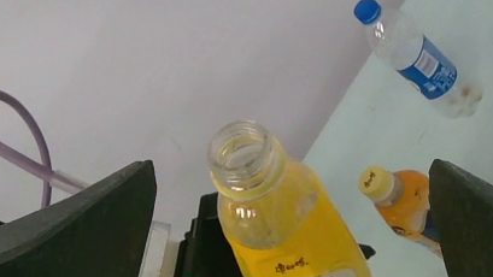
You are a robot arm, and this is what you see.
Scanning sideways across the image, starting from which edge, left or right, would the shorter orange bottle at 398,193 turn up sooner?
Right.

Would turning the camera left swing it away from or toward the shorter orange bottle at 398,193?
Away from.

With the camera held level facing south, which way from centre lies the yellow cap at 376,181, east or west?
West.

